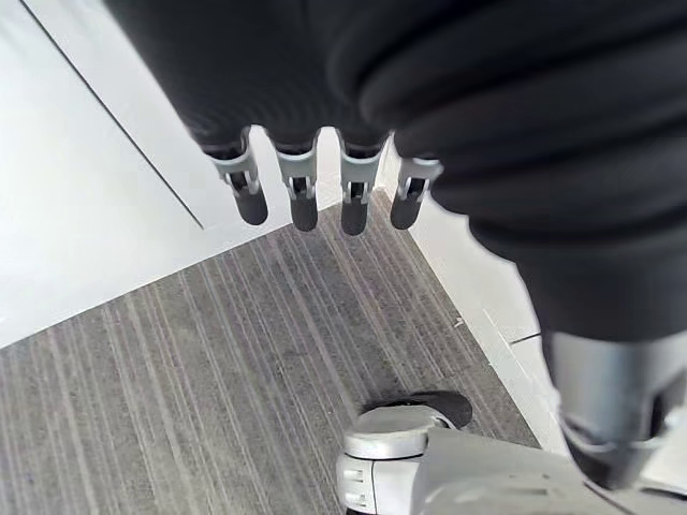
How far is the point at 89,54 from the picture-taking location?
255 millimetres

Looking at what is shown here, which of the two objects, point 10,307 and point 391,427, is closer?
point 391,427

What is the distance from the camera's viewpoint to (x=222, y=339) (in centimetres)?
62.3

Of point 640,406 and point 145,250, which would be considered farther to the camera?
point 145,250

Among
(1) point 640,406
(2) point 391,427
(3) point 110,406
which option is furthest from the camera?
(3) point 110,406

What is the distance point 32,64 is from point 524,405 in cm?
72.0

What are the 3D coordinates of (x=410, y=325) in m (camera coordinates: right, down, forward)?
(0.111, 0.117, 0.637)

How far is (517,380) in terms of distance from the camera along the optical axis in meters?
0.520

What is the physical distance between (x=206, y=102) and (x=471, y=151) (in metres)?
0.065

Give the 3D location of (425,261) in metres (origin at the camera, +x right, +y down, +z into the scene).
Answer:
(0.147, -0.011, 0.671)

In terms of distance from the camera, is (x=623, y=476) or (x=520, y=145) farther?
(x=623, y=476)

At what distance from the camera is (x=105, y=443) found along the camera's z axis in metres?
0.572

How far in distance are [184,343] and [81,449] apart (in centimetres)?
24.3

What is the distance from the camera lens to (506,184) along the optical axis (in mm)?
62

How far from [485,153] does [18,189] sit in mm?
471

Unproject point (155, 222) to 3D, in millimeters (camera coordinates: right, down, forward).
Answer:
(-298, -65, 485)

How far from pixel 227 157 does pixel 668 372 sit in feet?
0.490

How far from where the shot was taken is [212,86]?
0.075 meters

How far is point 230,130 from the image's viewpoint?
94mm

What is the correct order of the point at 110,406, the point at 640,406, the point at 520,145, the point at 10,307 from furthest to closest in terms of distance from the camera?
the point at 110,406
the point at 10,307
the point at 640,406
the point at 520,145

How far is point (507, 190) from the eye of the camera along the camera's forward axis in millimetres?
63

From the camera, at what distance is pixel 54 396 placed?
587mm

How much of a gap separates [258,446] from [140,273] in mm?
382
